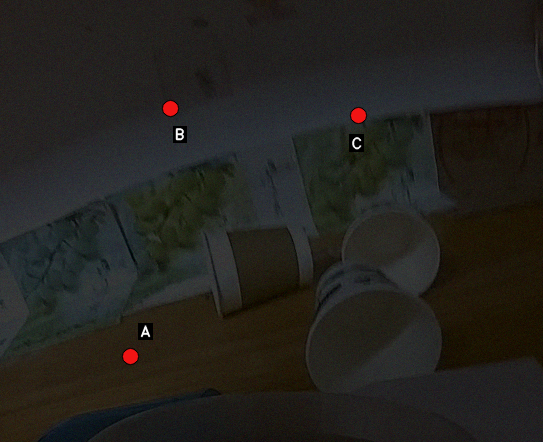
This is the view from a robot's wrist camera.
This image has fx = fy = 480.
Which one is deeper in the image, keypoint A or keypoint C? keypoint C
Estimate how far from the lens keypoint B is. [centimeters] 49.3 centimetres
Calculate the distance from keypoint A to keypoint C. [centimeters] 33.7 centimetres
